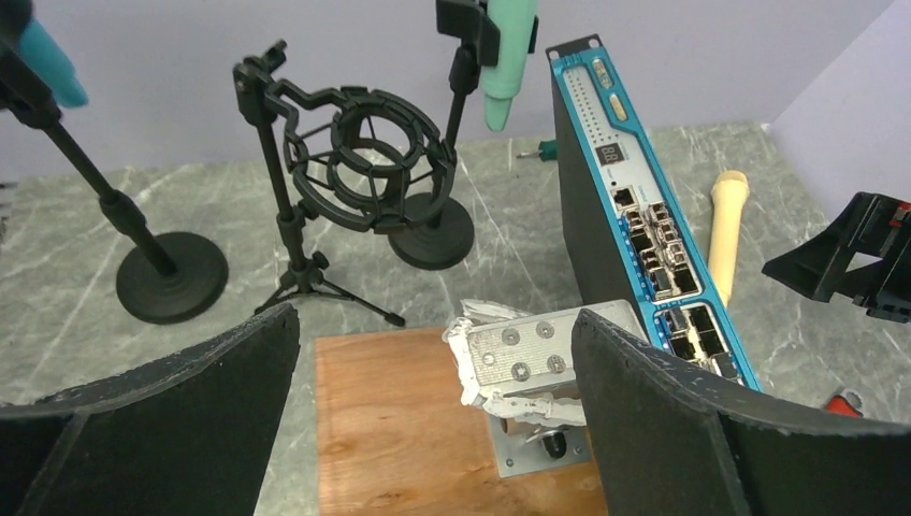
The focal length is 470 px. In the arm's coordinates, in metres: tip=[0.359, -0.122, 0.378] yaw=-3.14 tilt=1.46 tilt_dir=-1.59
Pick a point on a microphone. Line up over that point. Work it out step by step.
Microphone: pixel (27, 38)
Going straight down, the gripper lands at: (383, 473)
Gap right in the picture ≈ -0.247 m
Gap up in the picture ≈ 0.194 m
Picture right, in the arm's axes = (cos(yaw), sin(yaw)) = (cos(-3.14), sin(-3.14)) = (-1.000, -0.002)
Picture up, in the arm's axes = (-sin(yaw), cos(yaw)) = (0.002, -1.000)
Move = gap right * picture right + gap up * picture up = -0.247 * (-1.000, -0.002) + 0.194 * (0.002, -1.000) = (0.247, -0.194) m
New position = tip + move = (0.359, -0.122) + (0.247, -0.194) = (0.606, -0.316) m
Length of the move = sqrt(0.247^2 + (-0.194)^2) = 0.314 m
Lined up already (within 0.02 m)? 0.314 >= 0.02, so no
